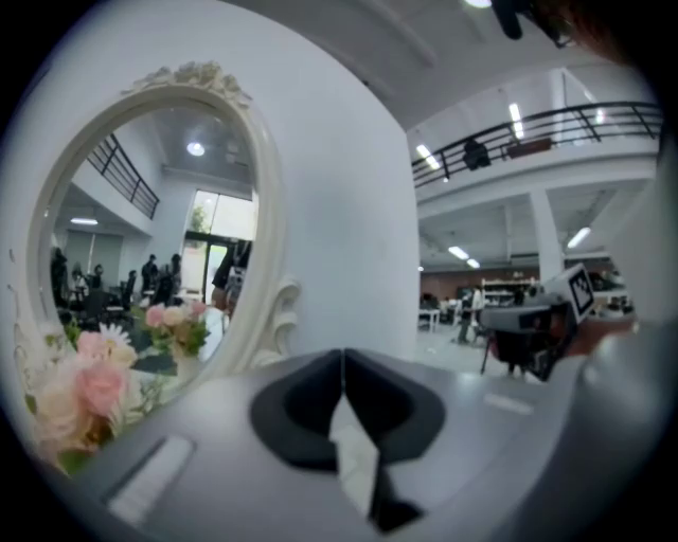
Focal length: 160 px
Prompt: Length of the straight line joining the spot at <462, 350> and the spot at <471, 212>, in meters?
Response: 2.85

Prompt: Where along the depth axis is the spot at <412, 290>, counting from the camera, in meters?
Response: 0.55

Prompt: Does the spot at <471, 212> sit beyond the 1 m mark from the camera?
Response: yes

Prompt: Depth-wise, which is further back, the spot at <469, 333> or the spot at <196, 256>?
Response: spot at <469, 333>

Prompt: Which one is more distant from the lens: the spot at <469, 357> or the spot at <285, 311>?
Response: spot at <469, 357>

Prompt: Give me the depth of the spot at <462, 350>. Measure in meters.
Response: 2.77

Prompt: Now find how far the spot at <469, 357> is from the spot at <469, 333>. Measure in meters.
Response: 1.18

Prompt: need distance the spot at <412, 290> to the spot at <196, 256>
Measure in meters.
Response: 0.61

